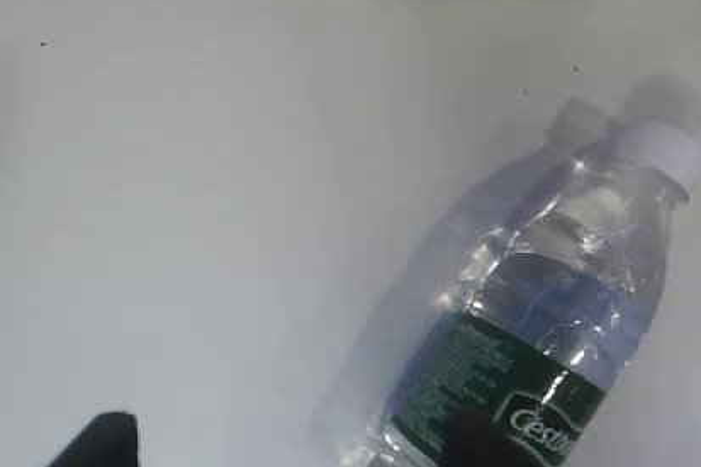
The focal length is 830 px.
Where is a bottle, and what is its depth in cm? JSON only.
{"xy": [552, 304], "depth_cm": 29.6}
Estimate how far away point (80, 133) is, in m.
0.35
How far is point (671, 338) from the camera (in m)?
0.35
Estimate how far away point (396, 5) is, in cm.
34.4
